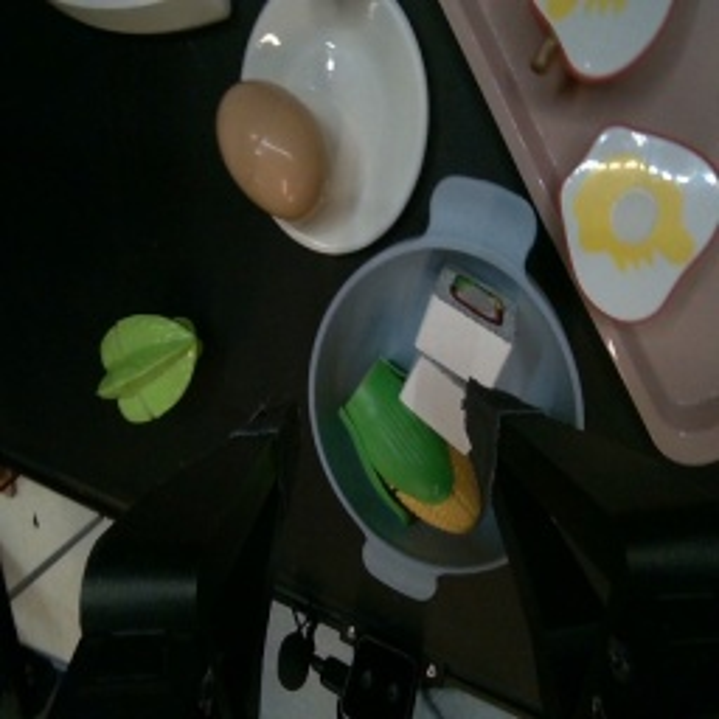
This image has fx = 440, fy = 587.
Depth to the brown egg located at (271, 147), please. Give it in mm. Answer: 212 mm
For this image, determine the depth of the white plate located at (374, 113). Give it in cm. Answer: 22.7 cm
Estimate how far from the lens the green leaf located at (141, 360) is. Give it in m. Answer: 0.295 m
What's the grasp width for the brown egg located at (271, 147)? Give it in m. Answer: 0.047 m
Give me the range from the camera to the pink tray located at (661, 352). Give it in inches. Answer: 8.3 in
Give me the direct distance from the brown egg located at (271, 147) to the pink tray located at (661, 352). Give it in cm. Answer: 20.3 cm
